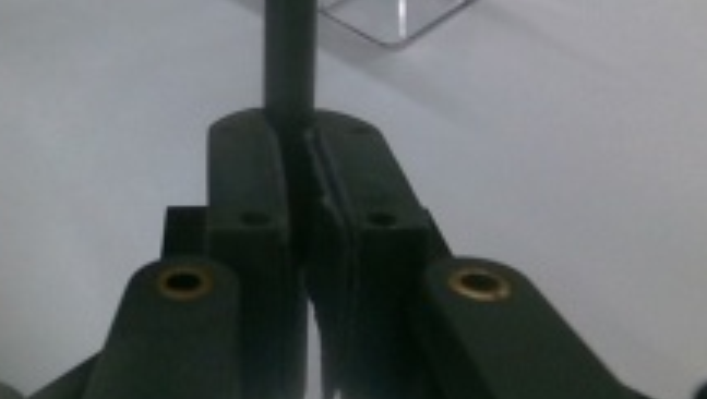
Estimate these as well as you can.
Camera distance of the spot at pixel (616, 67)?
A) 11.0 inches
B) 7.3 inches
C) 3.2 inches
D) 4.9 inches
A
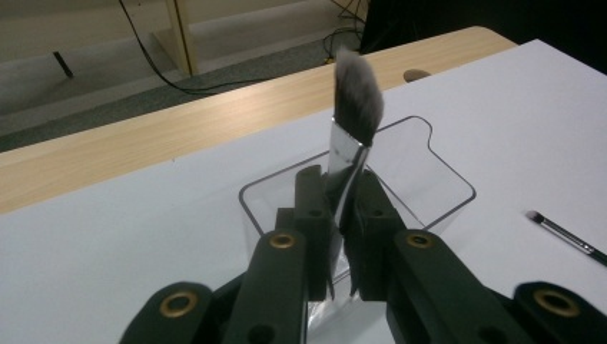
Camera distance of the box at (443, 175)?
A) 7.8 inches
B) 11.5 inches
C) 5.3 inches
A
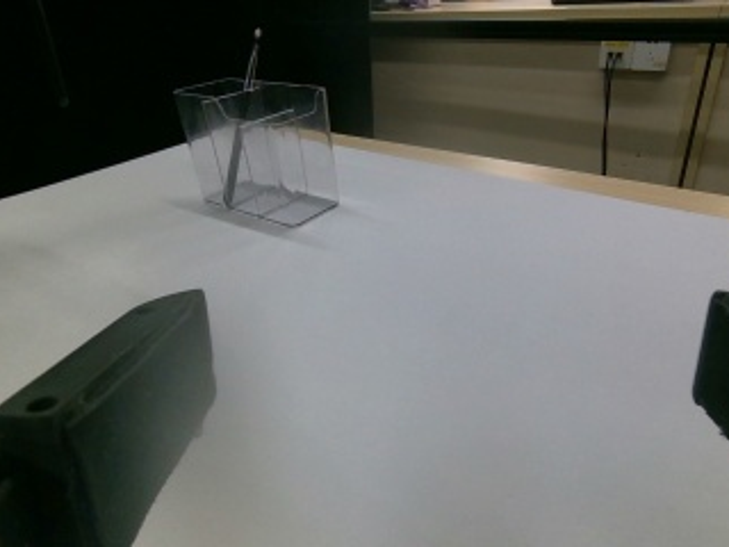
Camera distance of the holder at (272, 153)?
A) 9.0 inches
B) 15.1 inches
B
